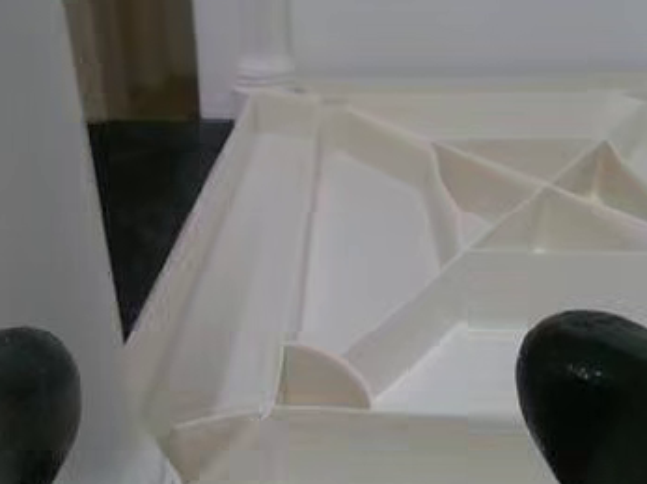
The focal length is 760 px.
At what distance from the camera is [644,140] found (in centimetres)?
52.7

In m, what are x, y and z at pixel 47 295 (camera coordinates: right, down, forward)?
(-0.053, 0.010, 0.141)

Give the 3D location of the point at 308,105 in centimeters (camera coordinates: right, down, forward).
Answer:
(-1.2, -9.7, 55.4)

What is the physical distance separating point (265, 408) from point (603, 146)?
11.76 inches

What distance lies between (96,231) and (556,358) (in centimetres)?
9.2

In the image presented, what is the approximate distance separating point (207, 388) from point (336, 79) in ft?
1.22

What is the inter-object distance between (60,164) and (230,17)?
465 millimetres

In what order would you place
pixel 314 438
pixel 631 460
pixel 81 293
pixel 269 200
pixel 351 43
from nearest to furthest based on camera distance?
pixel 631 460
pixel 81 293
pixel 314 438
pixel 269 200
pixel 351 43

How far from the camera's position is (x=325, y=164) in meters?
0.52

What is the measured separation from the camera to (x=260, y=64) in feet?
1.89

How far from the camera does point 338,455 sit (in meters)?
0.22

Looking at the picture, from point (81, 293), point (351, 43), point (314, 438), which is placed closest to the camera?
point (81, 293)

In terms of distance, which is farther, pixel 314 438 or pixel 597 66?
pixel 597 66

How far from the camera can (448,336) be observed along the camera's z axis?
320 mm

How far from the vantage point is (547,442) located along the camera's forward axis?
0.10 meters

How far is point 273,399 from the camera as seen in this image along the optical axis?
23.8 centimetres

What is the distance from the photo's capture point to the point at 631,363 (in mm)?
83

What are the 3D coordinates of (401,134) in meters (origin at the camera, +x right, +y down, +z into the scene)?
(0.046, -0.065, 0.482)

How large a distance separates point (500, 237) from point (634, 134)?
21.7cm

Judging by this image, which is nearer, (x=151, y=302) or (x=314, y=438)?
(x=314, y=438)

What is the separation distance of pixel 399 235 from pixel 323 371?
175 millimetres

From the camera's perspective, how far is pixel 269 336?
0.31 m

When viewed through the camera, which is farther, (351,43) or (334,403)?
(351,43)
